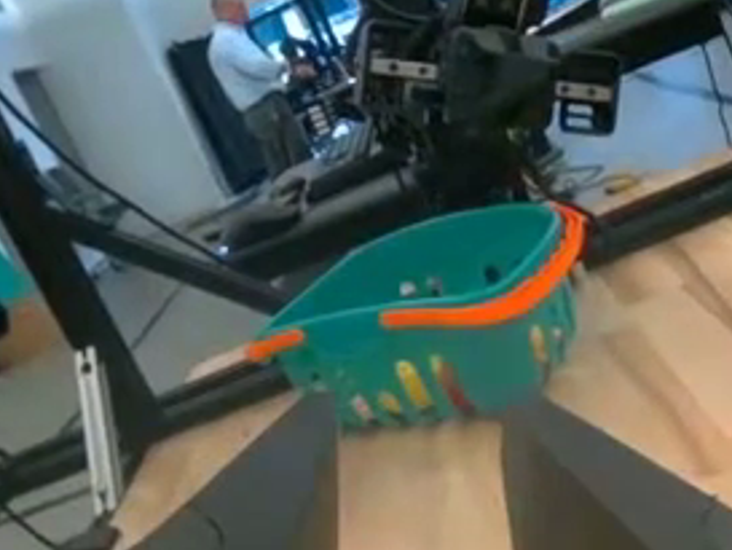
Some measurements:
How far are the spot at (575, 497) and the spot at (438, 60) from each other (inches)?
roughly 20.3 inches
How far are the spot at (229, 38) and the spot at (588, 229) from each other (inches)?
roughly 184.0 inches
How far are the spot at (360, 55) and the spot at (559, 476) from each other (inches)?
roughly 19.7 inches
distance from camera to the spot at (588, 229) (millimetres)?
The camera is 781 millimetres from the spot at (588, 229).
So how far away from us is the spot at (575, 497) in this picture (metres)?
I'd say 0.081 metres.
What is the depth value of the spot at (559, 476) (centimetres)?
Close to 8.4 centimetres.
